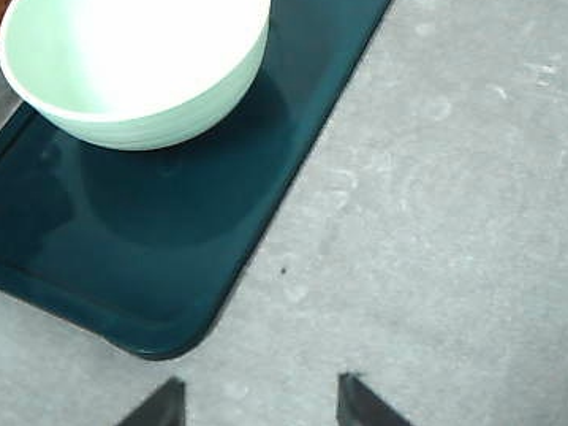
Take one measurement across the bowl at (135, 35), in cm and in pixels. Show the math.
Actual span ≈ 13.0 cm
Edges: (3, 18), (264, 46)
Span in pixels = sqrt((264 - 3)^2 + (46 - 18)^2) = 262 px
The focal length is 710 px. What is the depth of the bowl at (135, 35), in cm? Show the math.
Distance from the camera = focal length * actual span / span in pixels = 710 * 13.0 / 262 = 35.2 cm
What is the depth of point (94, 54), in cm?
38.2
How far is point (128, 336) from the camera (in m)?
0.314
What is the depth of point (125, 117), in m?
0.305
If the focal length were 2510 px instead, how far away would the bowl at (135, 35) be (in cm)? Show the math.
Distance from the camera = focal length * actual span / span in pixels = 2510 * 13.0 / 262 = 124.5 cm
